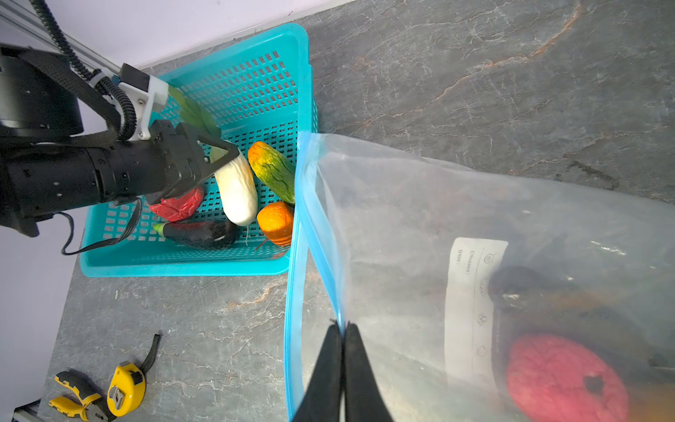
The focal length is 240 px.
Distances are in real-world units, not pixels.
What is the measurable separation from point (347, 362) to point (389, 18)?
422 mm

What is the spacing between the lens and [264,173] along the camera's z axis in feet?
1.022

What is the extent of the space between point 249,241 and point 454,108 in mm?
328

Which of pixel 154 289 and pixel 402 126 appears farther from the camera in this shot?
pixel 154 289

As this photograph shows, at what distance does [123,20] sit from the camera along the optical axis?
49.1cm

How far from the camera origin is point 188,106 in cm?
35.3

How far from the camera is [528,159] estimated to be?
0.257 m

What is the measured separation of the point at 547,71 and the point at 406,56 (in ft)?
0.542

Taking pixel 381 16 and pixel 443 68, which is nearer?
pixel 443 68

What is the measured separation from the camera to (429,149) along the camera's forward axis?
0.968 feet

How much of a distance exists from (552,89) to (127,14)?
741mm

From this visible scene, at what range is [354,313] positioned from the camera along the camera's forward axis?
0.846 feet

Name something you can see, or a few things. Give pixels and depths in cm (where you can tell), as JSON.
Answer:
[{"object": "glossy eggplant", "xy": [200, 234], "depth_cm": 34.5}, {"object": "white label", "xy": [471, 292]}, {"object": "zip-top bag", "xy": [401, 205]}, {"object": "zipper", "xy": [294, 310]}]

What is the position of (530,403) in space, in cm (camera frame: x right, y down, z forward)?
(14.8, 14.8, 18.5)

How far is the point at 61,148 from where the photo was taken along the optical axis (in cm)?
19.8

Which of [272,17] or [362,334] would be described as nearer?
[362,334]

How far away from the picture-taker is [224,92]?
354mm

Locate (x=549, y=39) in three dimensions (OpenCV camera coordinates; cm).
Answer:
(24.1, -17.7, 27.3)
